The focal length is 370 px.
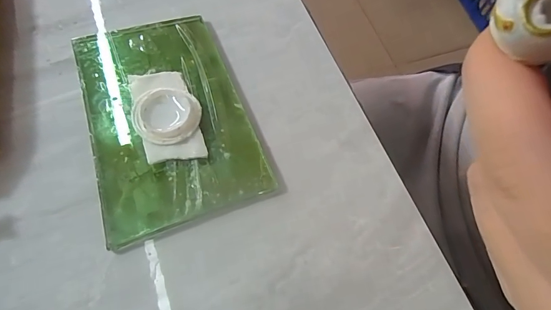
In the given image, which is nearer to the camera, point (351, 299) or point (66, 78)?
point (351, 299)

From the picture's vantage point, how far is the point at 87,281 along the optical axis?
5.26 inches

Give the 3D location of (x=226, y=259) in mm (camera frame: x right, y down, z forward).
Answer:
(-19, 40, 141)

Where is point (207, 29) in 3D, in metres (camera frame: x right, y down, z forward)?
(-0.035, -0.064, 0.187)

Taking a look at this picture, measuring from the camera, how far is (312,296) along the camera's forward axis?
0.446 ft

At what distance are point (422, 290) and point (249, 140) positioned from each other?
90mm

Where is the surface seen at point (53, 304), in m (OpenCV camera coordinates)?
(-0.080, 0.054, 0.130)

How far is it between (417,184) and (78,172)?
0.857ft

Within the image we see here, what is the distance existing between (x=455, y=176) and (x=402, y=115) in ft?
0.242

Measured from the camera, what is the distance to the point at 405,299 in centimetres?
13.8

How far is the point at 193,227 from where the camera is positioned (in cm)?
14.5

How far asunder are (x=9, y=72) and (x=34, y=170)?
0.055m

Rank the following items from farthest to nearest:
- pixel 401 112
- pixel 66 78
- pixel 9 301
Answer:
pixel 401 112
pixel 66 78
pixel 9 301

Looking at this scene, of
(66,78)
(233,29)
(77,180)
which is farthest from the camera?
(233,29)

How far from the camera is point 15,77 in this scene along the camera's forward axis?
170 millimetres

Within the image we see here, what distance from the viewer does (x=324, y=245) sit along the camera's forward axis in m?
0.145

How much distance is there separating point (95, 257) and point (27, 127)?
69mm

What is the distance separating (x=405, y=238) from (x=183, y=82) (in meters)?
0.117

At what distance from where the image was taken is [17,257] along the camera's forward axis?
0.446 feet

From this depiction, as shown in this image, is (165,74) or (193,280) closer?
(193,280)

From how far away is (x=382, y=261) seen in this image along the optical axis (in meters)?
0.144

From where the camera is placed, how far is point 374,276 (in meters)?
0.141

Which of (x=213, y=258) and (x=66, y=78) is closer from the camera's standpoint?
(x=213, y=258)
